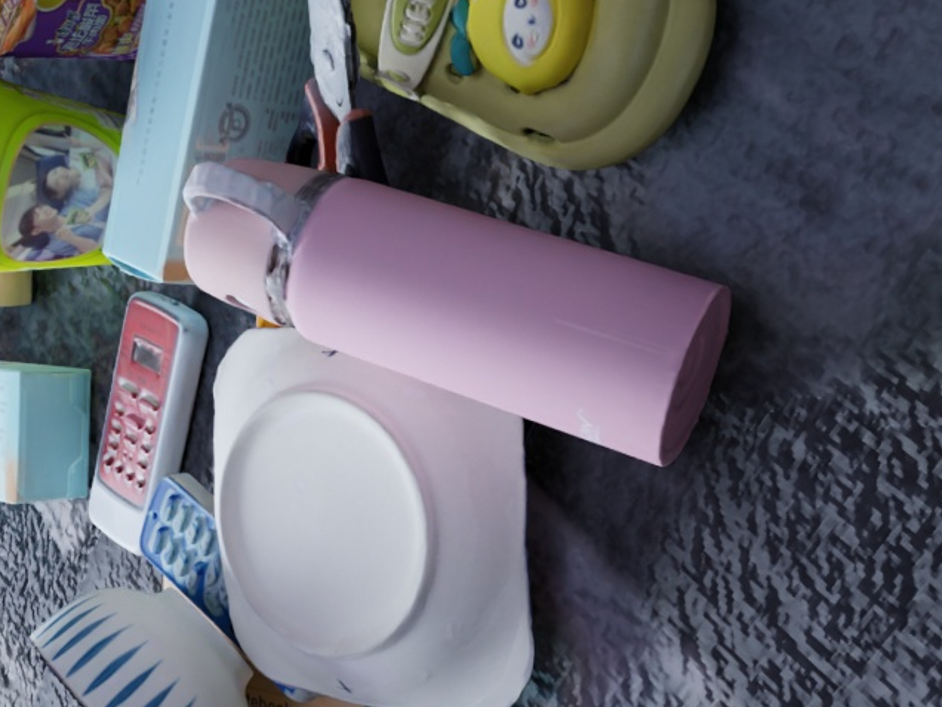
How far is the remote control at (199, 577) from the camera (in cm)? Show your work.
Edge pixels: (176, 474), (292, 702)
True size across the line of sight ≈ 12.2 cm
Size in the image = √((292 - 176)² + (702 - 474)²) = 256 px
Focal length ≈ 1360 px
Distance from the camera = focal length · true size / size in the image = 1360 · 12.2 / 256 = 64.8 cm
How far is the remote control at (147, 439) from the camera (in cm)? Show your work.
Edge pixels: (172, 300), (119, 545)
True size across the line of sight ≈ 13.2 cm
Size in the image = √((172 - 119)² + (545 - 300)²) = 251 px
Distance from the camera = focal length · true size / size in the image = 1360 · 13.2 / 251 = 71.5 cm
